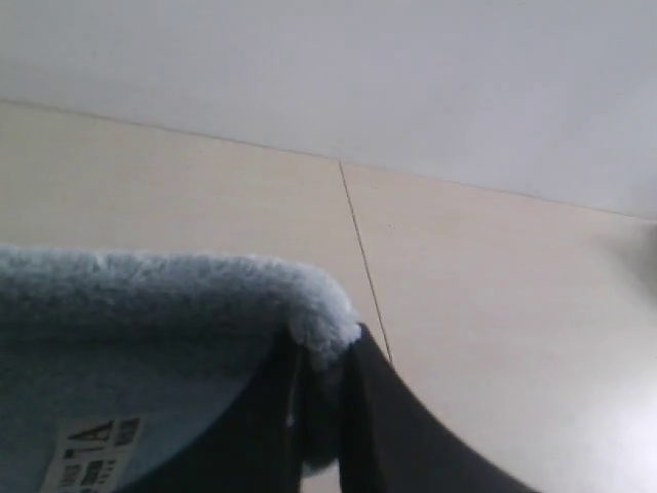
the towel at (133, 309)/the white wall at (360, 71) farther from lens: the white wall
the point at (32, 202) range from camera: 22.6 inches
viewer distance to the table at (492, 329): 28.3 inches
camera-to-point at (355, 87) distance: 28.1 inches
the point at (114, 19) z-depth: 22.8 inches
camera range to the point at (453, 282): 29.6 inches
